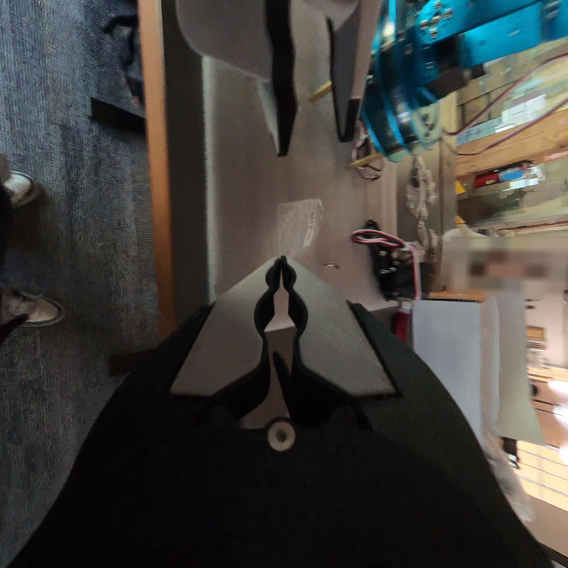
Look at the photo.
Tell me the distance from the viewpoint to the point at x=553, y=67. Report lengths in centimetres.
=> 285.5 centimetres
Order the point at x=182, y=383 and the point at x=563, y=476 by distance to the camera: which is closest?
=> the point at x=182, y=383
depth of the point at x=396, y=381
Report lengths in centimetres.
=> 6.7 centimetres
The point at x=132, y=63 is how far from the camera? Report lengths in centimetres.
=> 90.8 centimetres
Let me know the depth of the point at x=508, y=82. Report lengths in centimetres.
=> 308.7 centimetres
